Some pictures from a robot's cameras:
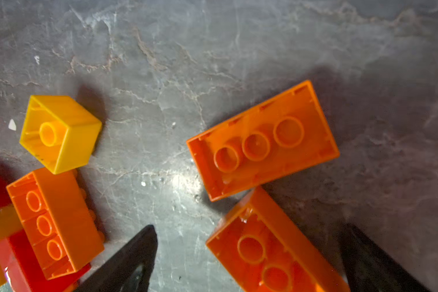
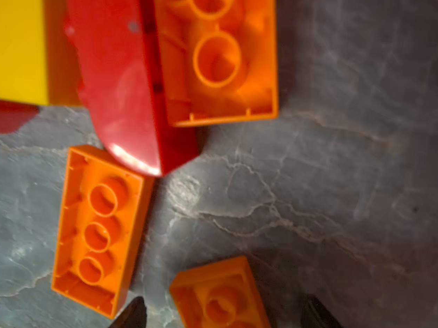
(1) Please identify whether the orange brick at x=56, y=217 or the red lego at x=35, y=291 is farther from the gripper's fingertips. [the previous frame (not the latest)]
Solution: the red lego
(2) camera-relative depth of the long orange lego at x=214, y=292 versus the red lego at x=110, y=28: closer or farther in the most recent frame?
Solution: farther
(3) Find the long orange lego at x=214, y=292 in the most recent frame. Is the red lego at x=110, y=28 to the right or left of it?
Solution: left
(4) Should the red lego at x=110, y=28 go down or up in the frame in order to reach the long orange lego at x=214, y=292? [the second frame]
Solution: down
